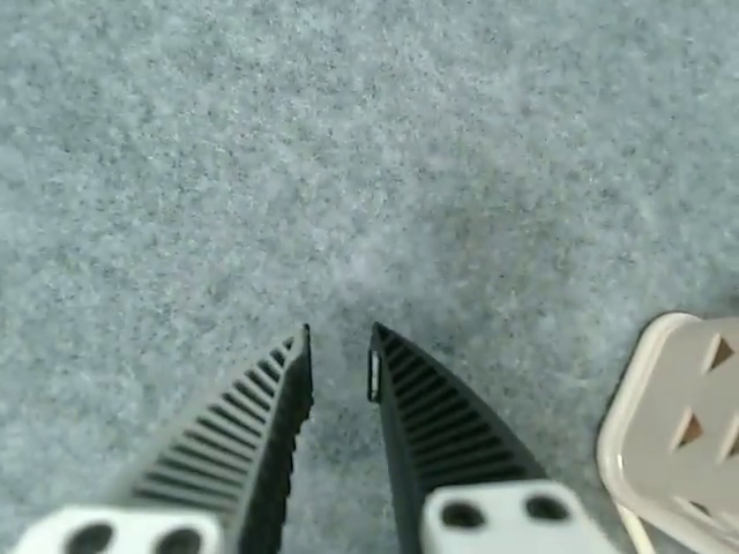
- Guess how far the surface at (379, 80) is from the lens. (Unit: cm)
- about 16.5 cm
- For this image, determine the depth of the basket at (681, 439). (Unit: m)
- about 0.137 m
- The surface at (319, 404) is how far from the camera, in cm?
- about 15.0 cm
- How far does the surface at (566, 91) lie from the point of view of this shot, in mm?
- about 176 mm
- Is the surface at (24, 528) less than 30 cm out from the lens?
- yes
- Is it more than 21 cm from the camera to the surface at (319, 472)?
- no
